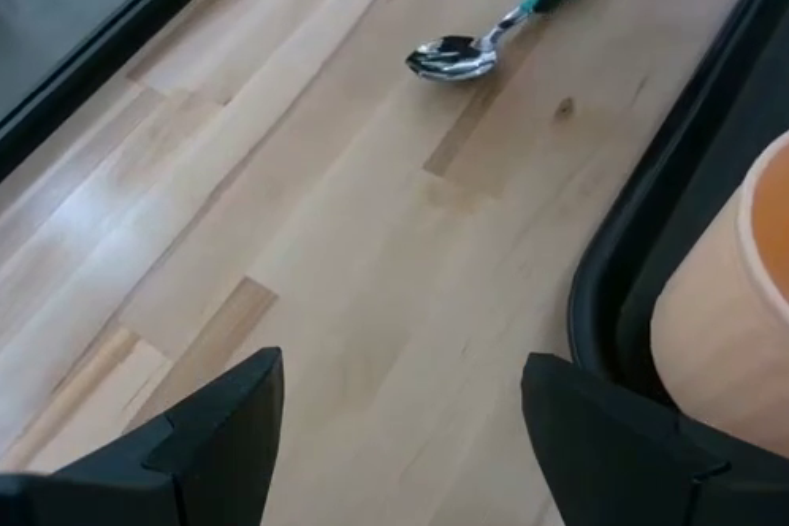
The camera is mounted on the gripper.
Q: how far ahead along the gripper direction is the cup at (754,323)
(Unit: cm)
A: 2 cm
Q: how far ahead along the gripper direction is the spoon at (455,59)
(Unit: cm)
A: 21 cm
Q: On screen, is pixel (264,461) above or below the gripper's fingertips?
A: below
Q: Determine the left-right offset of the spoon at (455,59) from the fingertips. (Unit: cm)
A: right: 4 cm
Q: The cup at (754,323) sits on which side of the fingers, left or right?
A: right
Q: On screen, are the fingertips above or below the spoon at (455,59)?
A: below
